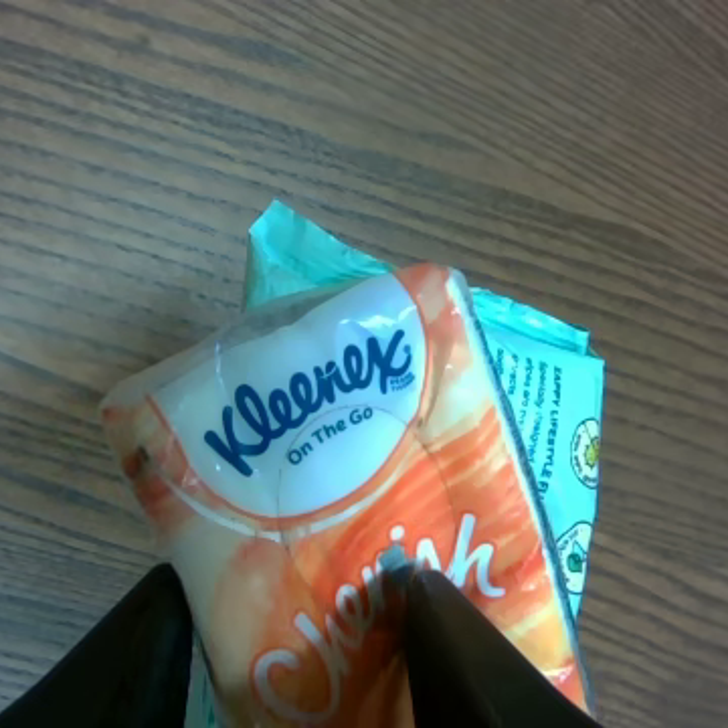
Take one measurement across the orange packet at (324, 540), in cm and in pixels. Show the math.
Real span: about 5.0 cm
Edge pixels: (184, 587), (529, 472)
Apparent span = sqrt((529 - 184)^2 + (587 - 472)^2) = 364 px
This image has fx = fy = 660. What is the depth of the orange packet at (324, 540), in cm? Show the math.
Depth = focal length * real span / apparent span = 660 * 5.0 / 364 = 9.1 cm
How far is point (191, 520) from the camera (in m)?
0.08
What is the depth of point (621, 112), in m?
0.27
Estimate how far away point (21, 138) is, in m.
0.20
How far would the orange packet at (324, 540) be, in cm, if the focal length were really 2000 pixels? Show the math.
Depth = focal length * real span / apparent span = 2000 * 5.0 / 364 = 27.5 cm
